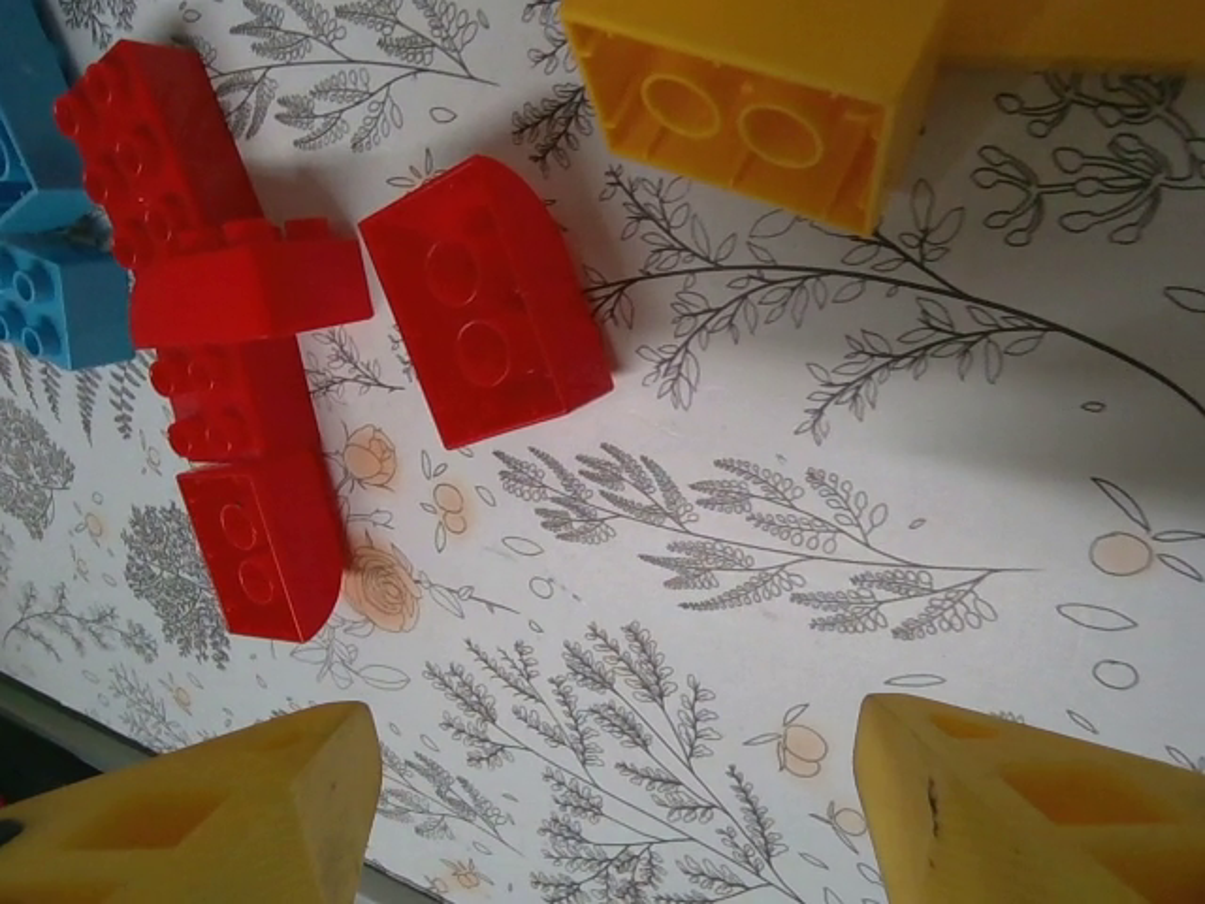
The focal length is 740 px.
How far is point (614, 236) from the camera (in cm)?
14.4
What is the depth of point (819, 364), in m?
0.134
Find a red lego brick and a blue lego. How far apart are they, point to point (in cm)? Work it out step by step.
Red lego brick: at (471, 255), depth ≈ 13.5 cm
Blue lego: at (64, 292), depth ≈ 20.2 cm
Difference across the image ≈ 12.6 cm
Depth difference = 20.2 − 13.5 = 6.7 cm
Distance = √(difference across the image² + depth difference²) = √(12.6² + 6.7²) = 14.3 cm
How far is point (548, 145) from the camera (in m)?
0.145
